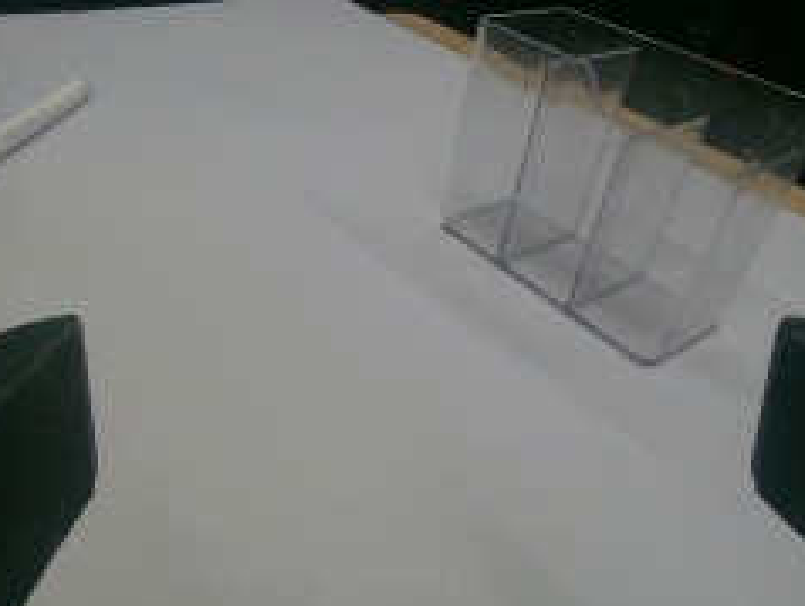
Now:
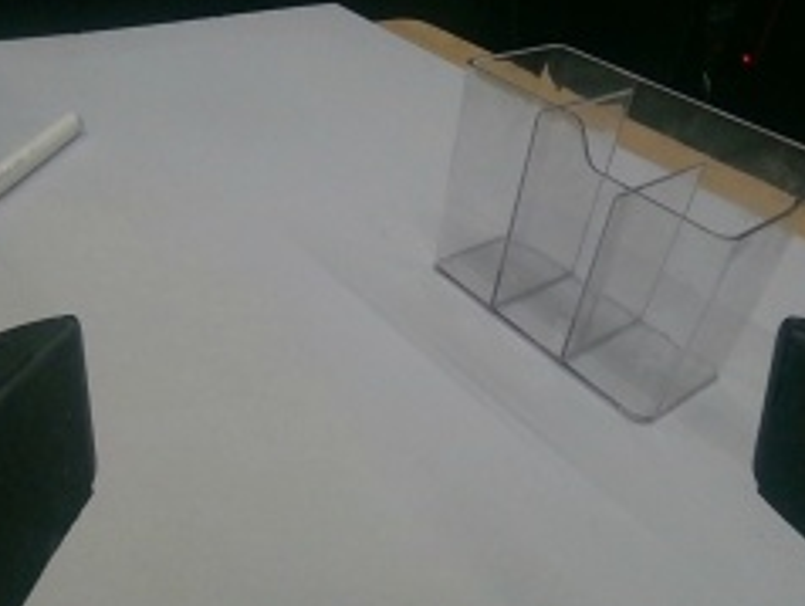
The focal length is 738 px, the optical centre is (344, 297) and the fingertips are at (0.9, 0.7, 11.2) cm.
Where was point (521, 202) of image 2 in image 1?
[526, 169]
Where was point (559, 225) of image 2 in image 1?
[562, 192]
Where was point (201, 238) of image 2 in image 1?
[211, 198]
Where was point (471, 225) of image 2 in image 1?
[477, 189]
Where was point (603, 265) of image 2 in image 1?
[606, 228]
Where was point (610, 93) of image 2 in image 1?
[618, 49]
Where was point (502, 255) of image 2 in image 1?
[507, 217]
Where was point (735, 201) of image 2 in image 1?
[736, 155]
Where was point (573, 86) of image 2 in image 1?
[579, 49]
